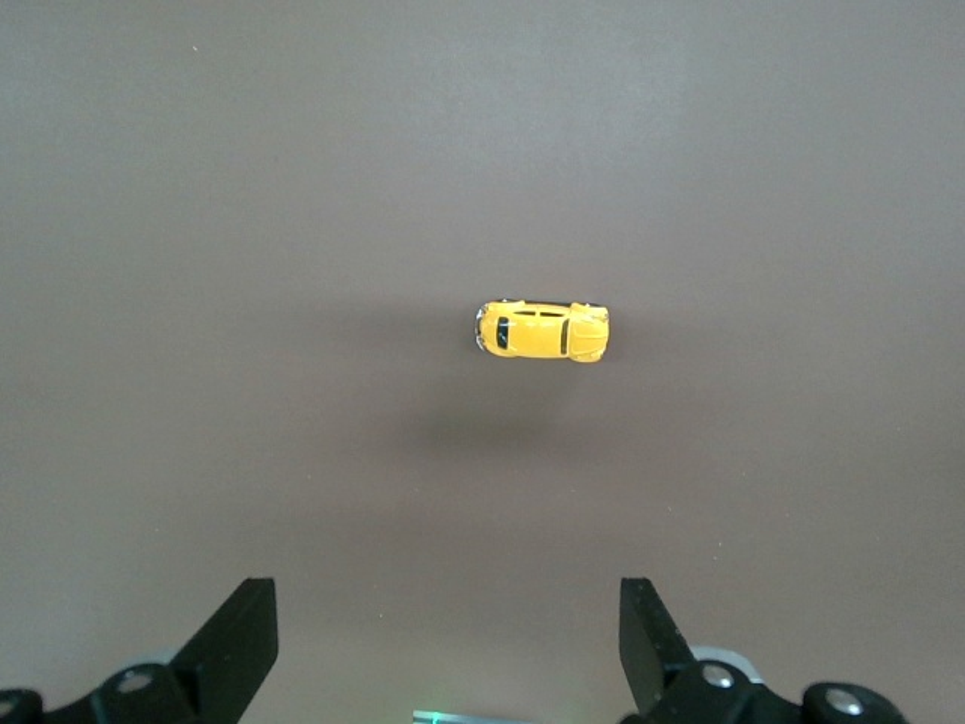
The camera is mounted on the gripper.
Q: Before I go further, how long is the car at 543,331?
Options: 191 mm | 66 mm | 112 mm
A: 112 mm
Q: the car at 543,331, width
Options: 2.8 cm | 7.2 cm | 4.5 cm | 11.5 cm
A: 4.5 cm
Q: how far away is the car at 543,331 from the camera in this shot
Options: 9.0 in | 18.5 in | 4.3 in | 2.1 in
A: 18.5 in
